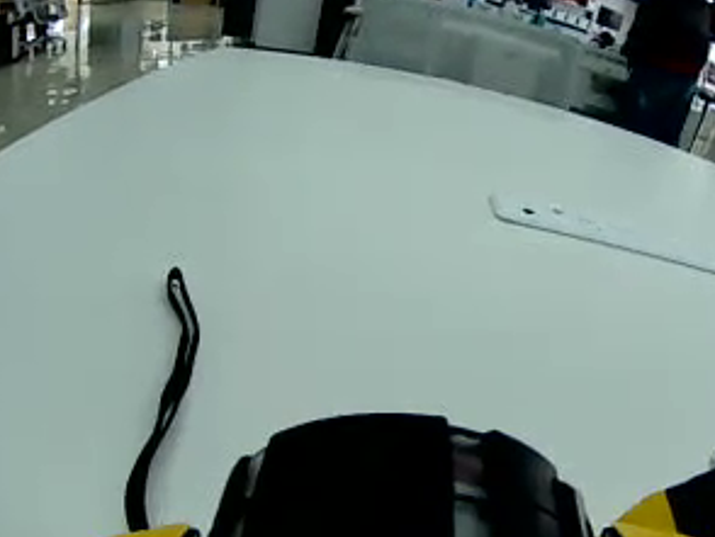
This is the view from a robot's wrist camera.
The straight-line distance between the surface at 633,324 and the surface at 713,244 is 10.6 inches.
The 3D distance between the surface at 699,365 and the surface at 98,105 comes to 24.3 inches.
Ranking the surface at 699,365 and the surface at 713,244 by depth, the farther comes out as the surface at 713,244.
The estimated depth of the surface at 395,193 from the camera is 15.9 inches.
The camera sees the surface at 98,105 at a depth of 20.1 inches.
